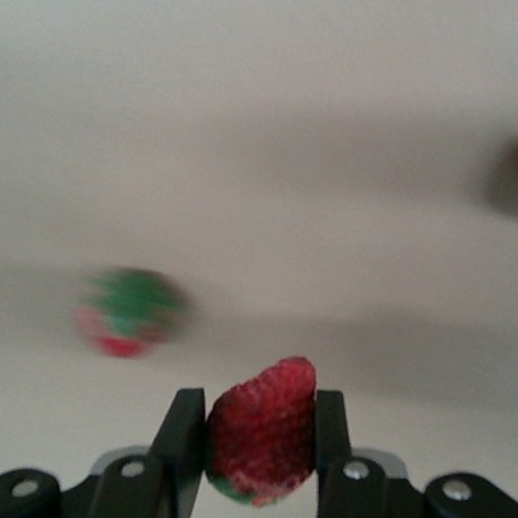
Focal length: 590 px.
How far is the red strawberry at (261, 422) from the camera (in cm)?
14.2
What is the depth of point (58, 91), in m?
0.206
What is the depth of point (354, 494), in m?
0.110
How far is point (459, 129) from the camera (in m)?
0.205
